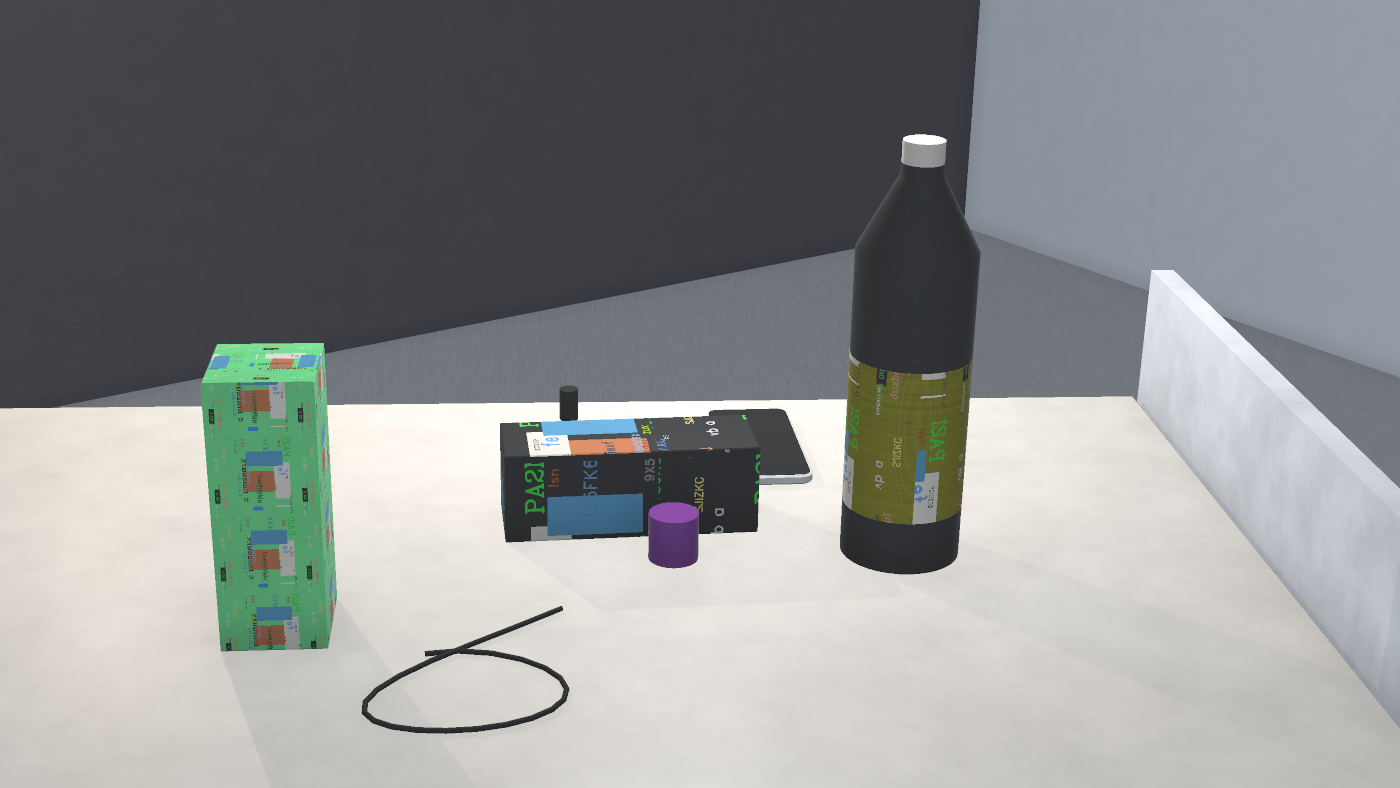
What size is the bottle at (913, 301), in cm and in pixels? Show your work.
Physical span ~ 31.7 cm
Endpoints: (893, 573), (926, 135)
Apparent span = sqrt((926 - 893)**2 + (573 - 135)**2) = 439 px
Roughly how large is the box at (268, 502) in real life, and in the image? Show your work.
Physical span ~ 20.2 cm
Endpoints: (261, 344), (276, 649)
Apparent span = sqrt((276 - 261)**2 + (649 - 344)**2) = 305 px
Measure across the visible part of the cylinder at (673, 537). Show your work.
Physical span ~ 4.7 cm
Endpoints: (673, 502), (673, 567)
Apparent span = 567 - 502 = 65 px
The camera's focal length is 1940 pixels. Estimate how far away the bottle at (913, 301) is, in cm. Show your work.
Distance = focal length * physical span / apparent span = 1940 * 31.7 / 439 = 140.1 cm
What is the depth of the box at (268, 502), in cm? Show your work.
Distance = focal length * physical span / apparent span = 1940 * 20.2 / 305 = 128.5 cm
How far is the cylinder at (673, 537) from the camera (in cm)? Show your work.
Distance = focal length * physical span / apparent span = 1940 * 4.7 / 65 = 140.3 cm
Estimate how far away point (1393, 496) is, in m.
1.266
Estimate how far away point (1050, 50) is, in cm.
470.1
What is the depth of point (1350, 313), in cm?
413.9
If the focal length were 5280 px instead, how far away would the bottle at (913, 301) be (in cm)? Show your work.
Distance = focal length * physical span / apparent span = 5280 * 31.7 / 439 = 381.3 cm
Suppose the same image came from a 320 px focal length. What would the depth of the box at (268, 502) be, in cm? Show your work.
Distance = focal length * physical span / apparent span = 320 * 20.2 / 305 = 21.2 cm
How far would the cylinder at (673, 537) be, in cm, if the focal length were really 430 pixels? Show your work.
Distance = focal length * physical span / apparent span = 430 * 4.7 / 65 = 31.1 cm
